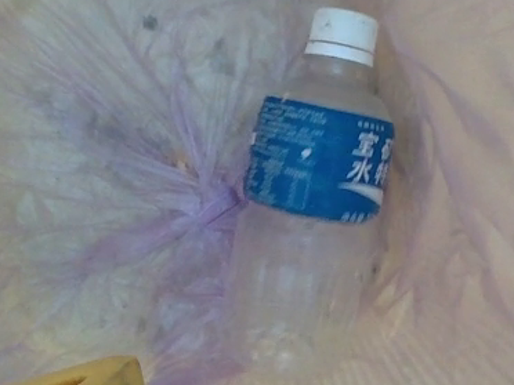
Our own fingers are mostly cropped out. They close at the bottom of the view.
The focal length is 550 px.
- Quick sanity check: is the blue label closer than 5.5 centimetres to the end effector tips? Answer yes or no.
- No
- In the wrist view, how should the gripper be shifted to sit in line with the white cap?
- 0.2 centimetres right / 2.9 centimetres up
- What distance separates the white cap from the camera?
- 22.7 centimetres
